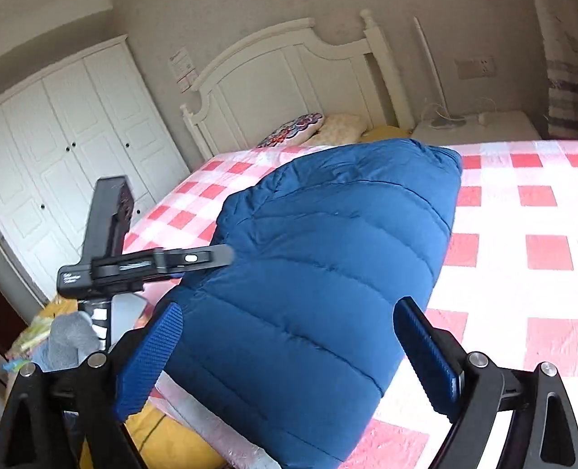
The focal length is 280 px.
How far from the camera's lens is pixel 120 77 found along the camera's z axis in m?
1.77

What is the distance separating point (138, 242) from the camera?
60.9cm

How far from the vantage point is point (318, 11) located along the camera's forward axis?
3.141 ft

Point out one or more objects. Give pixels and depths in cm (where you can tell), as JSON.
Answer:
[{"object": "red-and-white checked sheet", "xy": [549, 245]}, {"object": "grey knitted glove", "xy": [72, 338]}, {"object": "white wardrobe", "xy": [61, 146], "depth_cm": 150.7}, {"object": "white panelled headboard", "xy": [287, 78], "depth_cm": 125.8}]

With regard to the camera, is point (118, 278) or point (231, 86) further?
point (231, 86)

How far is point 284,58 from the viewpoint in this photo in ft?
3.89

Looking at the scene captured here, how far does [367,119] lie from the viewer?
118.0 centimetres

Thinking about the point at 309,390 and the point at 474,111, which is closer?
the point at 309,390

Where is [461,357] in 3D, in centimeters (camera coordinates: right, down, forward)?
(5.3, 3.8, 6.8)

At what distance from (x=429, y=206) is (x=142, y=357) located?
0.863ft

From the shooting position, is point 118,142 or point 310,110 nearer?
point 310,110

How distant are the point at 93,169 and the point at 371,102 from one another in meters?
2.01

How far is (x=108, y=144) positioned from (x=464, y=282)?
2.40 metres

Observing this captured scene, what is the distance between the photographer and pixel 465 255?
0.852ft

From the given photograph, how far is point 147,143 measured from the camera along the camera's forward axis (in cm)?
207.9

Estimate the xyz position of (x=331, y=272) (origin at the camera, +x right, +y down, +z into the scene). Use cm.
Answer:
(3.1, 2.7, 20.1)

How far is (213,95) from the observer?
159.6 cm

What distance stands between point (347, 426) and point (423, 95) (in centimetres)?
122.9
